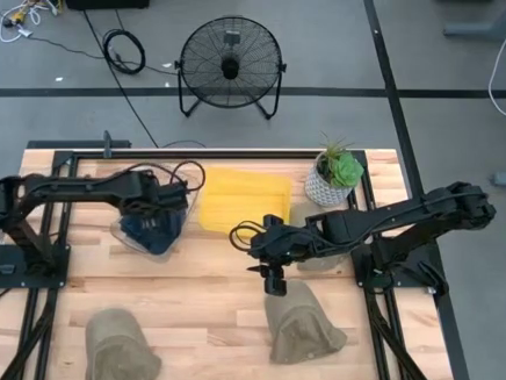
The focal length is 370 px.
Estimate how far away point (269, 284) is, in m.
0.783
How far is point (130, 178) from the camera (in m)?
0.751
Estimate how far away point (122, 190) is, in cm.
73.3
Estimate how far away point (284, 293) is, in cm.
79.6
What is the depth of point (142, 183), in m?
0.757
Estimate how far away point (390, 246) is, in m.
0.890
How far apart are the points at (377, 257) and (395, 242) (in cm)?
6.1
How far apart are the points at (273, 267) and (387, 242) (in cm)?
30.5
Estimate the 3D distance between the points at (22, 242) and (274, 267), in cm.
56.3
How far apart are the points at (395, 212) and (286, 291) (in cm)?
27.3
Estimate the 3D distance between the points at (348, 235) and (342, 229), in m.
0.015
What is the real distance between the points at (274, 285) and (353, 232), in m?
0.199
